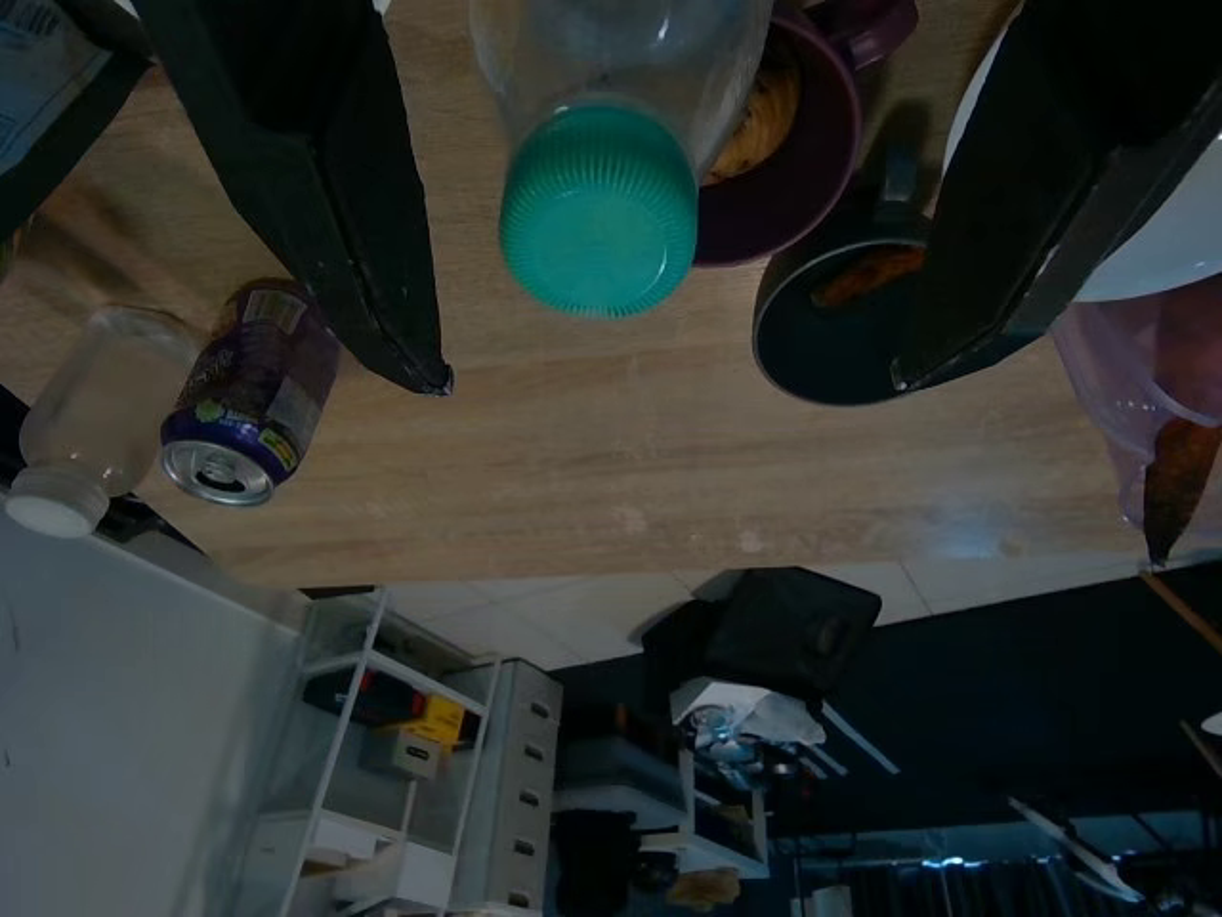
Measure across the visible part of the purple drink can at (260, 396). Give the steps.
Actual size ≈ 7.2 cm
Opposite edges: (197, 363), (316, 427)
Size in the image = sqrt((316 - 197)^2 + (427 - 363)^2) = 135 px
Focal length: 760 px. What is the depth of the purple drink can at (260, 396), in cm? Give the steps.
Distance from the camera = focal length * actual size / size in the image = 760 * 7.2 / 135 = 40.5 cm
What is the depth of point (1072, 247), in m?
0.073
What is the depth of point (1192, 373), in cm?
28.0
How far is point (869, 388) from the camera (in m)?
0.355
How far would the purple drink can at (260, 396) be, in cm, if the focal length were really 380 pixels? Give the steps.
Distance from the camera = focal length * actual size / size in the image = 380 * 7.2 / 135 = 20.3 cm
